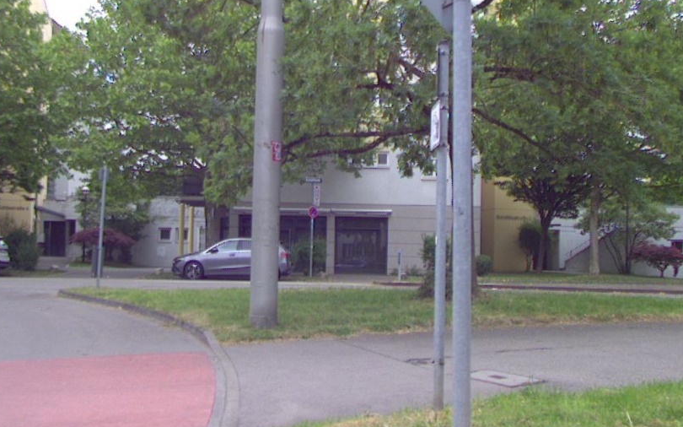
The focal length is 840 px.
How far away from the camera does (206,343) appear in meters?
11.1

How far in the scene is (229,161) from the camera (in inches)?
652

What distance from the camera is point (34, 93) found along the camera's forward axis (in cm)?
3214

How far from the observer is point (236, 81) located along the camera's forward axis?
635 inches

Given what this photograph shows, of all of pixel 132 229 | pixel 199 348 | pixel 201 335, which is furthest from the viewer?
pixel 132 229

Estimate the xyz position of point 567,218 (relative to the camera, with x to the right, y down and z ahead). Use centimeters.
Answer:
(1223, 32, 4777)

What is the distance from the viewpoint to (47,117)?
99.6ft

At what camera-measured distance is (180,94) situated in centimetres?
2773

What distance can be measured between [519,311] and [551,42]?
3.98 meters

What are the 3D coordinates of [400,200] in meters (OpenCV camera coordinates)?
(2.64, -0.59, 38.77)

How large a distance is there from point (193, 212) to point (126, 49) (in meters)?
15.2

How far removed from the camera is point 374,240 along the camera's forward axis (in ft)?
128

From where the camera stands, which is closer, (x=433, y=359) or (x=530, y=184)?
(x=433, y=359)

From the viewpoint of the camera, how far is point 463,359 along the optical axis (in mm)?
9356

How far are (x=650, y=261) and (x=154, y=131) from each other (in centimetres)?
2919

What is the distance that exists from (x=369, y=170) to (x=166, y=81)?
13.9 metres

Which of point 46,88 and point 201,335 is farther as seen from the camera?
point 46,88

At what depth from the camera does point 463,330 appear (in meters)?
12.0

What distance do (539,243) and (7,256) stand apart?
2536 centimetres

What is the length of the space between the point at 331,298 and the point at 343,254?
23.9m

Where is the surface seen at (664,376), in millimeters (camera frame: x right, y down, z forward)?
(3174, 1560, 8720)

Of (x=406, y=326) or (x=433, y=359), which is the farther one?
(x=406, y=326)

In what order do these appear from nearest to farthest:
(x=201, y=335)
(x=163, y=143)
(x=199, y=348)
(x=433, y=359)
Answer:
(x=433, y=359)
(x=199, y=348)
(x=201, y=335)
(x=163, y=143)
